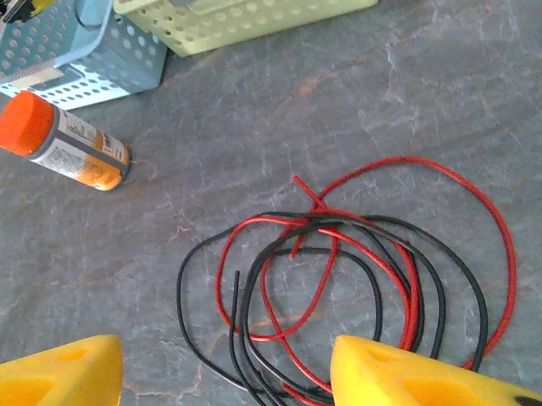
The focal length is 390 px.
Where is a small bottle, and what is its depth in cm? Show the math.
Pixel: (36, 130)
Endpoints: (51, 169), (77, 118)
Size in pixels = √((77 - 51)² + (169 - 118)²) = 57 px
Physical size ≈ 4.9 cm
Depth = focal length × physical size / size in pixels = 390 × 4.9 / 57 = 33.5 cm
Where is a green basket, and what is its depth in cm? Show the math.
Pixel: (198, 10)
Endpoints: (116, 13), (346, 13)
Size in pixels = 346 - 116 = 230 px
Physical size ≈ 18.5 cm
Depth = focal length × physical size / size in pixels = 390 × 18.5 / 230 = 31.4 cm
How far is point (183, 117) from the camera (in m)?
0.37
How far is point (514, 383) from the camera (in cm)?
18.4
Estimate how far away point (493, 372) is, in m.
0.19
